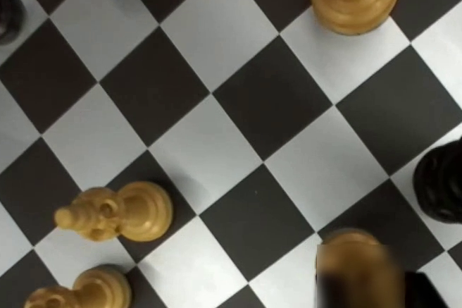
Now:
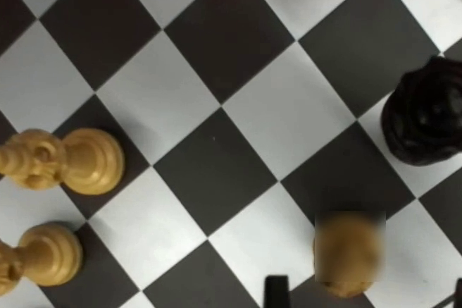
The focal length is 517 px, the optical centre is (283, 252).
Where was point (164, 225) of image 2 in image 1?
[208, 271]
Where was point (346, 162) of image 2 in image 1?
[379, 216]
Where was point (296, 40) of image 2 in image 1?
[334, 104]
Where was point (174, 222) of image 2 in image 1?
[217, 268]
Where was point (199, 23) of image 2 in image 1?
[244, 87]
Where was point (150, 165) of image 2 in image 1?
[196, 215]
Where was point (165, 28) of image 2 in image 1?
[213, 92]
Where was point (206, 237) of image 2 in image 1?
[247, 282]
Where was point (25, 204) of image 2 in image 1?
[80, 248]
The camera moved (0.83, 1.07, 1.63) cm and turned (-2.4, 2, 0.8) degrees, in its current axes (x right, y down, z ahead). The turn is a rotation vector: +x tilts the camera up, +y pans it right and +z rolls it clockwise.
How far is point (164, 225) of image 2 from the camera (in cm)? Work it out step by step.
Same point in image 1: (208, 271)
Lens distortion: small
Corrected for the turn = (208, 271) rotated by (2.4, -2, -0.8) degrees = (190, 251)
Parallax in x = 190 - 164 = 26 px
Pixels from centre = 190 - 283 = -93 px
Depth = (focal length * move right - pixels from centre * move ahead) / parallax = (517 * 0.83 - (-93) * 1.63) / 26 = (429.11 - (-151.59)) / 26 = 580.7 / 26 = 22.3 cm
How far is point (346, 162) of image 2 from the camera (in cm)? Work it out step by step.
Same point in image 1: (379, 216)
Lens distortion: small
Corrected for the turn = (379, 216) rotated by (2.4, -2, -0.8) degrees = (360, 193)
Parallax in y = 193 - 162 = 31 px
Pixels from centre = 193 - 252 = -59 px
Depth = (focal length * move down - pixels from centre * move ahead) / parallax = (517 * 1.07 - (-59) * 1.63) / 31 = (553.19 - (-96.17)) / 31 = 649.36 / 31 = 20.9 cm
